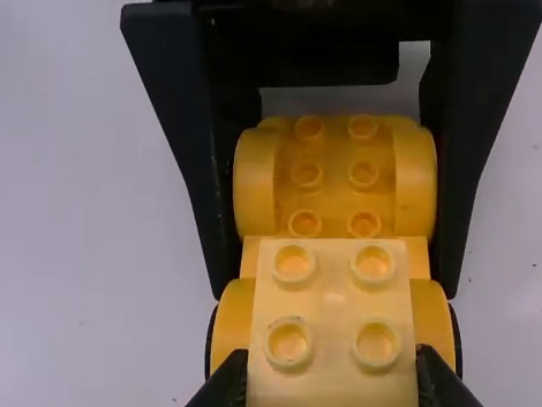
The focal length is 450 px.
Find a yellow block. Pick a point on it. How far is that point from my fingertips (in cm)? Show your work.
Where the fingertips would meet: at (331, 374), depth ~ 9.5 cm
Yellow block: at (332, 404), depth ~ 8.3 cm
Ahead = object depth - fingertip depth = 8.3 - 9.5 = -1.2 cm
Right of the fingertips ~ 0.0 cm
Down from the fingertips ~ 0.1 cm
Distance = sqrt(ahead**2 + right**2 + down**2) = sqrt((-1.2)**2 + 0.0**2 + 0.1**2) = 1.2 cm
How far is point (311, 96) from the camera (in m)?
0.179
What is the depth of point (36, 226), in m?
0.155
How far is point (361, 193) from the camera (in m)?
0.114
